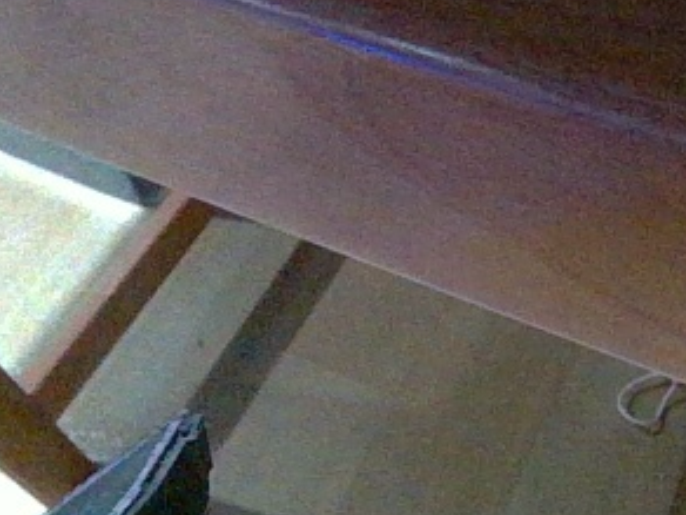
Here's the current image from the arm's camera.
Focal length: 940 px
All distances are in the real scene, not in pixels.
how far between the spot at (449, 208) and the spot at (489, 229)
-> 5 millimeters
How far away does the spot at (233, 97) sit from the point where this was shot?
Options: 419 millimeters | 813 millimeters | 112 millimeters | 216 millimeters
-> 112 millimeters
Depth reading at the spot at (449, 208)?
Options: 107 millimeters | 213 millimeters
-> 107 millimeters
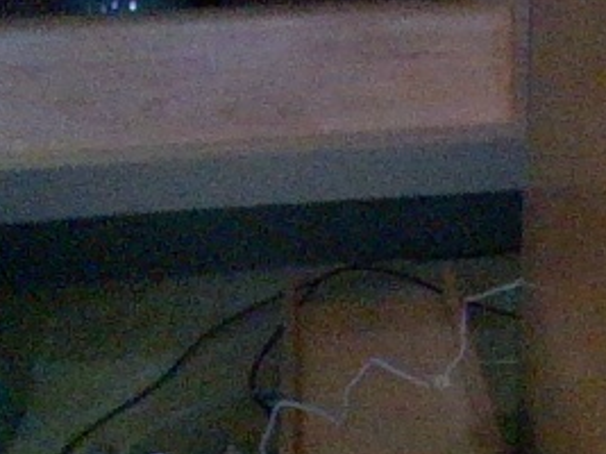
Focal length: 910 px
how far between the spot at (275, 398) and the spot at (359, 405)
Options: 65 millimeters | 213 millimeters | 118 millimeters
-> 213 millimeters
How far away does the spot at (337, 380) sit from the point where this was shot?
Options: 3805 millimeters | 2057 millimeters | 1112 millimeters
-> 1112 millimeters
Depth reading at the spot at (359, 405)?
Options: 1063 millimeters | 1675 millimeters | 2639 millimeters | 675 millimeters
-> 1063 millimeters
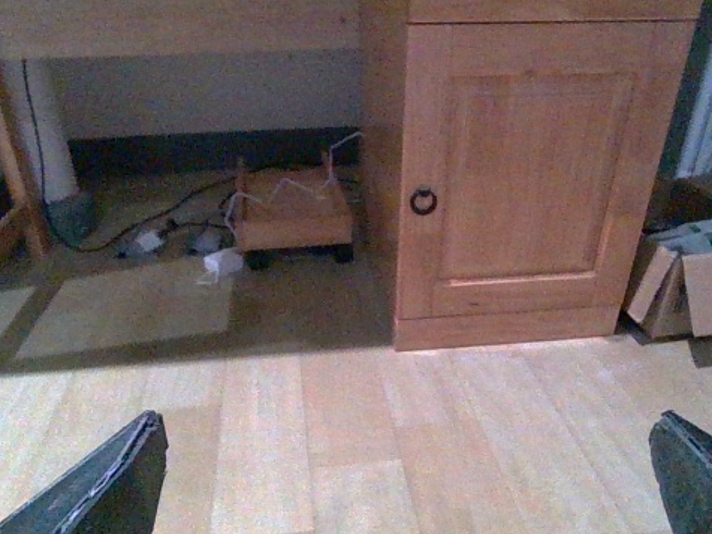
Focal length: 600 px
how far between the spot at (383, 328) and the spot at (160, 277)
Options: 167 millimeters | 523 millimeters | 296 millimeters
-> 523 millimeters
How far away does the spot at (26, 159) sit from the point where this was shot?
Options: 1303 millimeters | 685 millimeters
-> 1303 millimeters
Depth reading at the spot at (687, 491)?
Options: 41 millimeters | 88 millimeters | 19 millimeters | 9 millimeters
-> 88 millimeters
